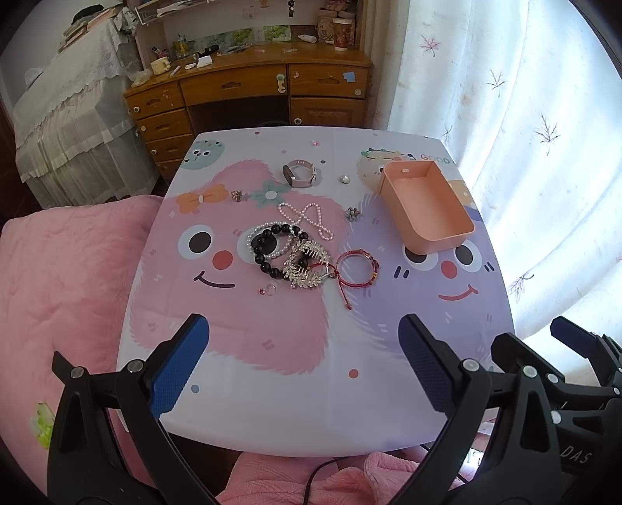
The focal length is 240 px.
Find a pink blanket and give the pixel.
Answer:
(58, 279)

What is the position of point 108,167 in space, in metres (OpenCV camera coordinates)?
(-1.178, -0.456, 1.018)

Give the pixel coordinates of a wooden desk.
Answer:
(248,89)

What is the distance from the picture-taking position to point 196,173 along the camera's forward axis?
47.2cm

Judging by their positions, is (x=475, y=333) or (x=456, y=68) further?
(x=456, y=68)

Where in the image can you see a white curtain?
(525, 116)

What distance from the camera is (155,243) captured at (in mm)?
380

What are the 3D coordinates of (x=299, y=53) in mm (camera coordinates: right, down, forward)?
(-23, -853, 818)

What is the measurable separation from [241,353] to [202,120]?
1170 mm

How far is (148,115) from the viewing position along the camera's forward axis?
2.944ft

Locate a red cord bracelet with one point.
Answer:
(355, 268)

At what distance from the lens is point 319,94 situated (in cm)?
89.6

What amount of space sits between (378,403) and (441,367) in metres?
0.25

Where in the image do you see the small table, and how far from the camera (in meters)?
[271,408], 0.248 meters

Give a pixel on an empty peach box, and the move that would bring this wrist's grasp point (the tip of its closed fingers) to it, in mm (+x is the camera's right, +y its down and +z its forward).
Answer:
(425,206), offset (233, -106, 283)

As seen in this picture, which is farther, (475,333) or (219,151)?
(219,151)

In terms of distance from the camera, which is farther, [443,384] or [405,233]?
[405,233]

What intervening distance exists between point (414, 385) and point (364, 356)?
0.286 feet

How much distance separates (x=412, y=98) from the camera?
0.56m

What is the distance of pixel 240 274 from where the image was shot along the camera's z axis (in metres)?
0.35

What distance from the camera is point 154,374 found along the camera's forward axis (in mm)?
60

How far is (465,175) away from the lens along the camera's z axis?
467 millimetres

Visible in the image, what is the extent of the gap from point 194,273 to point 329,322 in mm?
219
